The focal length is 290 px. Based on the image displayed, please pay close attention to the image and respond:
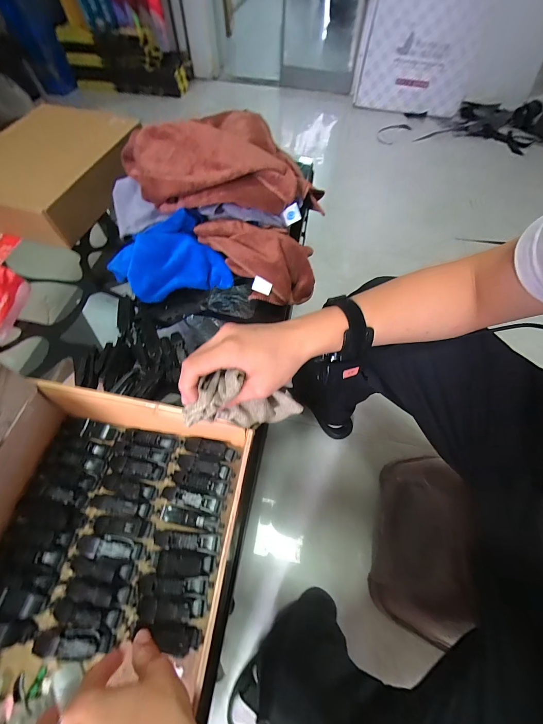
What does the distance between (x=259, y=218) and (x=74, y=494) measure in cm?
50.2

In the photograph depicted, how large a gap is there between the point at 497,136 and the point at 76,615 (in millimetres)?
3065

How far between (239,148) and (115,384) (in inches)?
16.12

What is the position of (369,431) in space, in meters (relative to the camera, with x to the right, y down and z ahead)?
(0.292, 0.206, 0.850)

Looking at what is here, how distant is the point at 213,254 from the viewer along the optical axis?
501 millimetres

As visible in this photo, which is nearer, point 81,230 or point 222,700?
point 222,700

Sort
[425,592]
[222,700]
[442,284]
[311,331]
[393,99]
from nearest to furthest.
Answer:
[311,331] → [442,284] → [425,592] → [222,700] → [393,99]

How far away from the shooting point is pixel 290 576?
0.696 metres

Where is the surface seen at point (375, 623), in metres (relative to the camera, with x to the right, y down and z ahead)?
(0.233, 0.588, 0.642)

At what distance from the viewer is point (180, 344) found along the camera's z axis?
1.500ft

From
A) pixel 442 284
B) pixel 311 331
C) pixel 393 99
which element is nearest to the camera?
pixel 311 331

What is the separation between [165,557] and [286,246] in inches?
18.51

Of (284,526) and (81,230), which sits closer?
(284,526)

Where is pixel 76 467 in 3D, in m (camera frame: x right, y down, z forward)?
(-0.251, 0.135, 0.368)

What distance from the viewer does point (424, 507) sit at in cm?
57.9

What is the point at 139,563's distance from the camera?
0.336 metres

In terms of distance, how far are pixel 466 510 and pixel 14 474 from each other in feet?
2.266

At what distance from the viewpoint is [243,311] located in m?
0.888

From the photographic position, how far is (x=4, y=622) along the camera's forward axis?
29.6 centimetres

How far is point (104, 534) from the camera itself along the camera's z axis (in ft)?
1.081

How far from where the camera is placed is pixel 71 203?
2.479ft

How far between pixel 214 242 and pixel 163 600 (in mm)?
488
